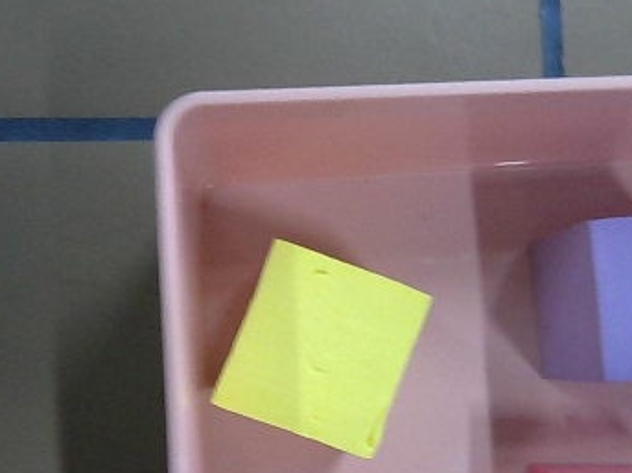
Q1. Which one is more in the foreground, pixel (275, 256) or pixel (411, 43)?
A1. pixel (275, 256)

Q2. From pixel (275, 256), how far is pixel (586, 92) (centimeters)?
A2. 11.7

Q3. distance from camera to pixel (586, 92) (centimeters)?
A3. 28.5

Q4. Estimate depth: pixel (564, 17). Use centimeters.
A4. 39.4

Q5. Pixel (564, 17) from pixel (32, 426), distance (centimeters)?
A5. 29.2

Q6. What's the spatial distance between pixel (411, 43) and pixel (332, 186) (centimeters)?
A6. 7.4

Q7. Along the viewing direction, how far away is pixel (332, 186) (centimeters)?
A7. 37.0

